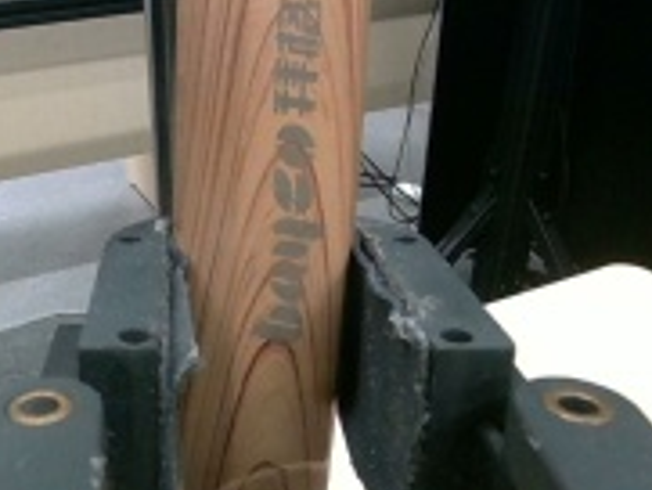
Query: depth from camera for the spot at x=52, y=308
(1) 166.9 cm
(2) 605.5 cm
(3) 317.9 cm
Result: 1
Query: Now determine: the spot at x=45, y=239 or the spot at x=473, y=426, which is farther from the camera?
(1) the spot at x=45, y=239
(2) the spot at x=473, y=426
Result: 1
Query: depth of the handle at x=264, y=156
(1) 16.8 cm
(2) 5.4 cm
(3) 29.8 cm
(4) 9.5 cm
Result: 4
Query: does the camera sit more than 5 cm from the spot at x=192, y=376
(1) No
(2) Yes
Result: 2
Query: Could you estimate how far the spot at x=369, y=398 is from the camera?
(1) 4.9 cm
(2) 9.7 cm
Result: 2
